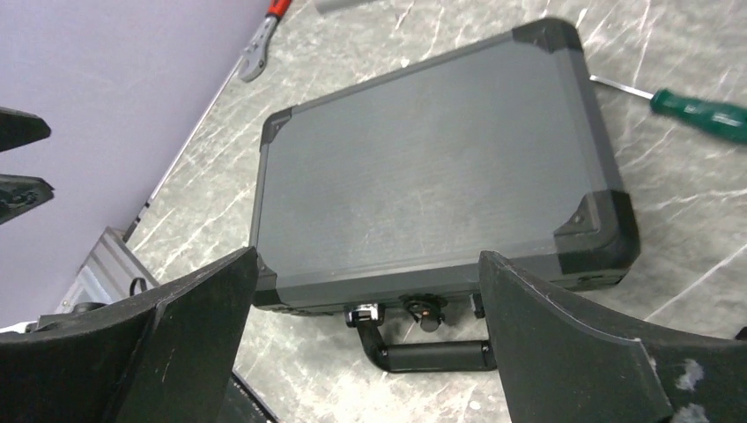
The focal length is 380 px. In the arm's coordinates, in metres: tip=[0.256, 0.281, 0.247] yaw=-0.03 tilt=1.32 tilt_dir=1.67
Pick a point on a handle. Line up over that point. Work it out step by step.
Handle: at (462, 356)
Where the gripper would land: (493, 325)
Error right in the image ≈ -0.024 m
Error up in the image ≈ -0.026 m
Image right, in the arm's axes = (cos(yaw), sin(yaw)) = (cos(-0.03), sin(-0.03)) = (1.000, -0.030)
Image up, in the arm's axes = (-sin(yaw), cos(yaw)) = (0.030, 1.000)
Move = error right * image right + error up * image up = -0.024 * (1.000, -0.030) + (-0.026) * (0.030, 1.000) = (-0.025, -0.025) m
Target = tip + move = (0.256, 0.281) + (-0.025, -0.025) = (0.231, 0.256) m
Length of the move = sqrt((-0.025)^2 + (-0.025)^2) = 0.035 m
Lined up already (within 0.02 m)? 0.035 >= 0.02, so no
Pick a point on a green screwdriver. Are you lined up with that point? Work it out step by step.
Green screwdriver: at (717, 118)
Where the gripper would land: (493, 325)
Error right in the image ≈ 0.199 m
Error up in the image ≈ 0.145 m
Image right, in the arm's axes = (cos(yaw), sin(yaw)) = (cos(-0.03), sin(-0.03)) = (1.000, -0.030)
Image up, in the arm's axes = (-sin(yaw), cos(yaw)) = (0.030, 1.000)
Move = error right * image right + error up * image up = 0.199 * (1.000, -0.030) + 0.145 * (0.030, 1.000) = (0.203, 0.139) m
Target = tip + move = (0.256, 0.281) + (0.203, 0.139) = (0.459, 0.420) m
Length of the move = sqrt(0.203^2 + 0.139^2) = 0.246 m
Lined up (within 0.02 m)? 0.246 >= 0.02, so no
